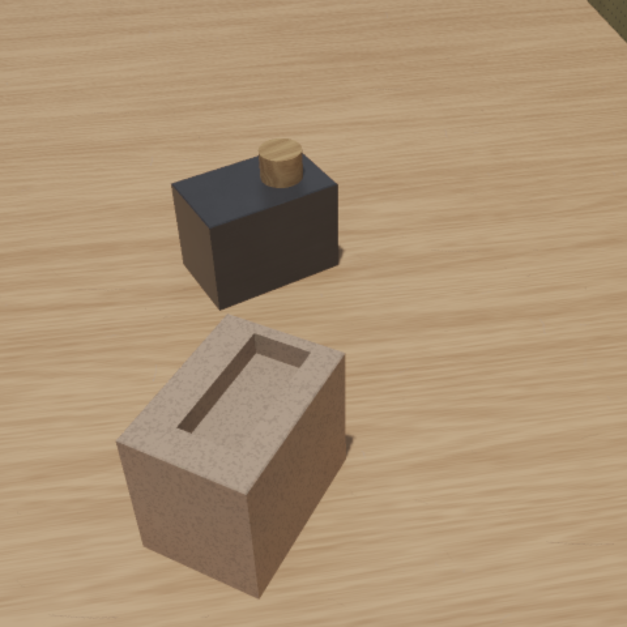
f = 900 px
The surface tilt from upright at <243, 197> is 90°.
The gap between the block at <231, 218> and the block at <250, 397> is 6.5 centimetres.
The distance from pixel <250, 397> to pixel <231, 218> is 10.2 centimetres.
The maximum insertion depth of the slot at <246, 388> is 0.9 centimetres.
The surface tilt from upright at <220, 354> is 90°.
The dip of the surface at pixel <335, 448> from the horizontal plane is 90°.
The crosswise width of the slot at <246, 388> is 2.2 centimetres.
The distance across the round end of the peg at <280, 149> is 1.9 centimetres.
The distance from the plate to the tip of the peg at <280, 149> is 1.3 centimetres.
